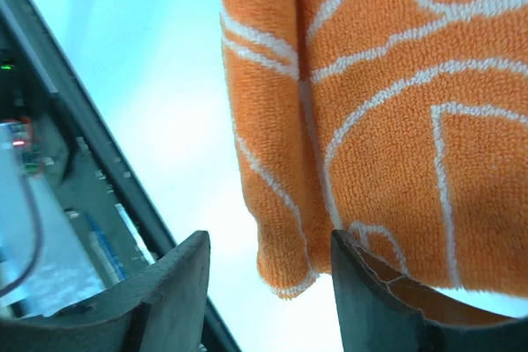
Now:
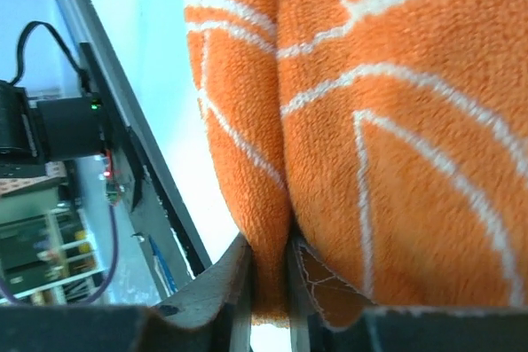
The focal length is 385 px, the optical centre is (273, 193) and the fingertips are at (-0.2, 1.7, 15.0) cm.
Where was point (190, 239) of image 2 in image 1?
[142, 216]
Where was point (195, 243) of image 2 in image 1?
[149, 220]
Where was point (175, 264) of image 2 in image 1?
[120, 241]
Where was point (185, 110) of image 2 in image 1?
[148, 80]
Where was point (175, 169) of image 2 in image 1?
[127, 147]
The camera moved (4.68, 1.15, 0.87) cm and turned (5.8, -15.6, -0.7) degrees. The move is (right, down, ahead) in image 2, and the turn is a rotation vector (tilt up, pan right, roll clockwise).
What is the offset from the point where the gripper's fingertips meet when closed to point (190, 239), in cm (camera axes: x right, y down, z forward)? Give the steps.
Match in image 1: (142, 216)
Lens distortion: small
Corrected for the turn = (142, 216) rotated by (-5.8, 15.6, 0.7) degrees = (250, 253)
Disparity in x = 250 - 190 = 60 px
Pixels from centre = 250 - 273 = -23 px
Depth = (focal length · move right - pixels from centre · move ahead) / disparity = (385 · 4.68 - (-23) · 0.87) / 60 = (1801.8 - (-20.01)) / 60 = 1821.81 / 60 = 30.4 cm
Right of the camera = (x - centre x) · depth / focal length = (190 - 273) · 30.4 / 385 = -6.6 cm
Down from the camera = (y - centre y) · depth / focal length = (239 - 193) · 30.4 / 385 = 3.6 cm
Offset = (right, down, depth) - fingertips = (-6.6, 3.6, 30.4) - (-0.2, 1.7, 15.0) = (-6.4, 1.9, 15.4) cm
Between the fingers? no
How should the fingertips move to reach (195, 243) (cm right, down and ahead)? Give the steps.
Match in image 1: (149, 220)
Lens distortion: small
Corrected for the turn = (149, 220) rotated by (-5.8, 15.6, 0.7) degrees = (257, 257)
Disparity in x = 257 - 195 = 62 px
Pixels from centre = 257 - 273 = -16 px
Depth = (focal length · move right - pixels from centre · move ahead) / disparity = (385 · 4.68 - (-16) · 0.87) / 62 = (1801.8 - (-13.92)) / 62 = 1815.72 / 62 = 29.3 cm
Right of the camera = (x - centre x) · depth / focal length = (195 - 273) · 29.3 / 385 = -5.9 cm
Down from the camera = (y - centre y) · depth / focal length = (243 - 193) · 29.3 / 385 = 3.8 cm
Offset = (right, down, depth) - fingertips = (-5.9, 3.8, 29.3) - (-0.2, 1.7, 15.0) = (-5.7, 2.1, 14.3) cm
Between the fingers? no
